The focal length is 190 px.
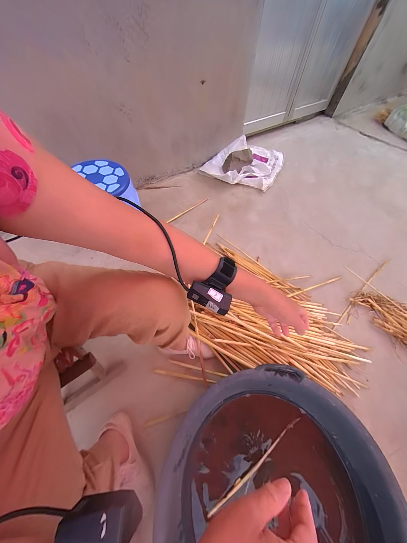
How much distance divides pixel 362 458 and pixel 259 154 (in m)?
1.547

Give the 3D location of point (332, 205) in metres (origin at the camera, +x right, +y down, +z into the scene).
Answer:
(0.759, -0.386, 1.110)

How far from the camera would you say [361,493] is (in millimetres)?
472

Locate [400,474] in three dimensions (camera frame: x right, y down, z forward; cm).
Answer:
(56.8, 58.4, 54.7)

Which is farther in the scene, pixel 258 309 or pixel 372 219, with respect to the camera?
pixel 372 219

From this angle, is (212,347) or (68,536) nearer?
(68,536)

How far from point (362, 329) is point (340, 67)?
2032 millimetres

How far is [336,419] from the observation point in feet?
1.672

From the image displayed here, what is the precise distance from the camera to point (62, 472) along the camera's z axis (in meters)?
0.285

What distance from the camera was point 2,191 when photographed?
15.2 centimetres

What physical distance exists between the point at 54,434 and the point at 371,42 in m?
2.684

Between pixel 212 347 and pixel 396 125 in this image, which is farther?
pixel 396 125

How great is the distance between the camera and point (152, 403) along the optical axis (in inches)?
24.85

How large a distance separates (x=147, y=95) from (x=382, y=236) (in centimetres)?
136.8

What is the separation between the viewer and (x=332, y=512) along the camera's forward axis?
1.513 feet

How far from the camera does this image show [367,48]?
140.5 centimetres

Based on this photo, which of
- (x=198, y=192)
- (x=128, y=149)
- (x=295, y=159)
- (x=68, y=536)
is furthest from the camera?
(x=295, y=159)

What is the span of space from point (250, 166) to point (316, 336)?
1055 mm

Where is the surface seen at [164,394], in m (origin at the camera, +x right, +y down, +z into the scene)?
(-0.133, 0.419, 0.646)

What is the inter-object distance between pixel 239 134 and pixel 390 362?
4.914 ft

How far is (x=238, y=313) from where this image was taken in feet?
2.347

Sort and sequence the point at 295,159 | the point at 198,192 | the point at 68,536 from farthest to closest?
the point at 295,159, the point at 198,192, the point at 68,536

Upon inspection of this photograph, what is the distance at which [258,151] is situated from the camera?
1.332m
